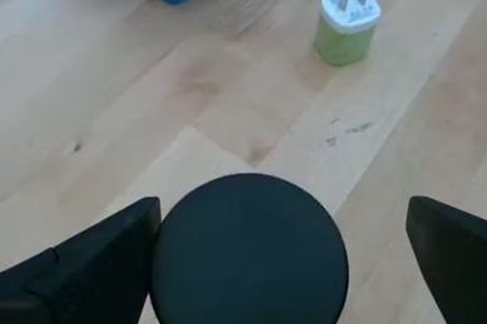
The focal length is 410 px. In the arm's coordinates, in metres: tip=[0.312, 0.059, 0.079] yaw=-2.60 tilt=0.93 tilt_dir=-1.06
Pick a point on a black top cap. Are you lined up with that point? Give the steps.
Black top cap: pixel (248, 267)
Going straight down, the gripper lands at: (282, 210)
Gap right in the picture ≈ -0.009 m
Gap up in the picture ≈ -0.019 m
Picture right, in the arm's axes = (cos(yaw), sin(yaw)) = (cos(-2.60), sin(-2.60)) = (-0.857, -0.516)
Picture up, in the arm's axes = (-sin(yaw), cos(yaw)) = (0.516, -0.857)
Move = gap right * picture right + gap up * picture up = -0.009 * (-0.857, -0.516) + (-0.019) * (0.516, -0.857) = (-0.002, 0.021) m
Target = tip + move = (0.312, 0.059) + (-0.002, 0.021) = (0.310, 0.080) m
Length of the move = sqrt((-0.002)^2 + 0.021^2) = 0.021 m
Lined up (within 0.02 m)? 0.021 >= 0.02, so no
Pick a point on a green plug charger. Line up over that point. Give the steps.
Green plug charger: pixel (347, 25)
Going straight down, the gripper lands at: (282, 210)
Gap right in the picture ≈ 0.048 m
Gap up in the picture ≈ 0.131 m
Picture right, in the arm's axes = (cos(yaw), sin(yaw)) = (cos(-2.60), sin(-2.60)) = (-0.857, -0.516)
Picture up, in the arm's axes = (-sin(yaw), cos(yaw)) = (0.516, -0.857)
Move = gap right * picture right + gap up * picture up = 0.048 * (-0.857, -0.516) + 0.131 * (0.516, -0.857) = (0.026, -0.137) m
Target = tip + move = (0.312, 0.059) + (0.026, -0.137) = (0.338, -0.078) m
Length of the move = sqrt(0.026^2 + (-0.137)^2) = 0.139 m
Lined up to begin with (within 0.02 m)? 0.139 >= 0.02, so no
